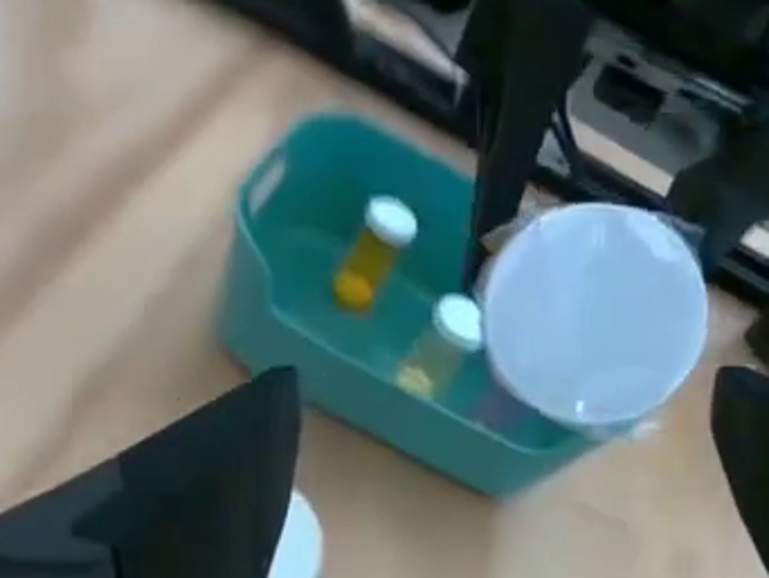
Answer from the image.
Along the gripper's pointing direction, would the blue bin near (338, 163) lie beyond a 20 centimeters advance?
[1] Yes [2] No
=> [1] Yes
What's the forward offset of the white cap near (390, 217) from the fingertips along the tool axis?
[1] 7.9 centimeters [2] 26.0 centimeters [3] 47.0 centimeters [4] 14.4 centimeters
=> [2] 26.0 centimeters
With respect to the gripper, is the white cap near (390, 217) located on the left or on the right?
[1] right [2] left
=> [2] left
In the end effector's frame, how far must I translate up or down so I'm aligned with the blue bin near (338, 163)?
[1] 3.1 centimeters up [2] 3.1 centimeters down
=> [2] 3.1 centimeters down
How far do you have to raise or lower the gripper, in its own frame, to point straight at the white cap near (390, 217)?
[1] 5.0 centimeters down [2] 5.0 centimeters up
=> [1] 5.0 centimeters down
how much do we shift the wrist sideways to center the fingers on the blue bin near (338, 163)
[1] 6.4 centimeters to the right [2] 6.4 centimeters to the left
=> [2] 6.4 centimeters to the left
